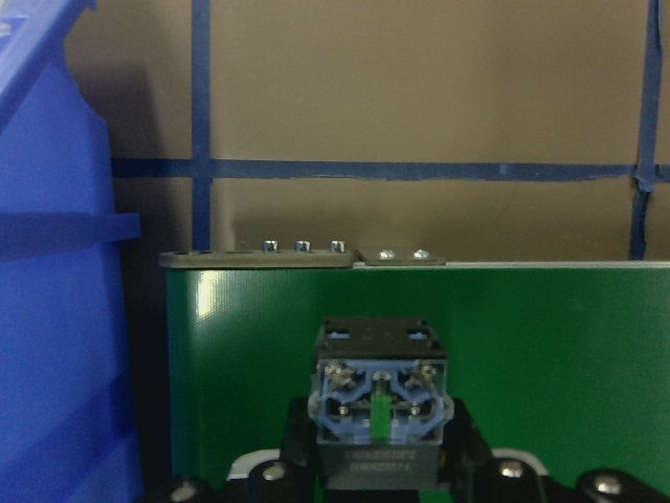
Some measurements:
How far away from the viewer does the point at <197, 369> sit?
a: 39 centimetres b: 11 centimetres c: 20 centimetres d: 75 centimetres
c
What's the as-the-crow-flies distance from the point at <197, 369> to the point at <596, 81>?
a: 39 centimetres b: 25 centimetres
b
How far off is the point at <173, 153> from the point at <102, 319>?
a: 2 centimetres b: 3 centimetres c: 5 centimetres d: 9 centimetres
d
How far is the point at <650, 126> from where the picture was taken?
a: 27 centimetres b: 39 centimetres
a
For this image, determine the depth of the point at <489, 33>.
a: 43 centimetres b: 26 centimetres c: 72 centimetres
b
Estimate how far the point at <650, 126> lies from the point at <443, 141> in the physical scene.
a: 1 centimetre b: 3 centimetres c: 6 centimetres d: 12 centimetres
d
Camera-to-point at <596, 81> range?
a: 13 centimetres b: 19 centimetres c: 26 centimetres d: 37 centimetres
c
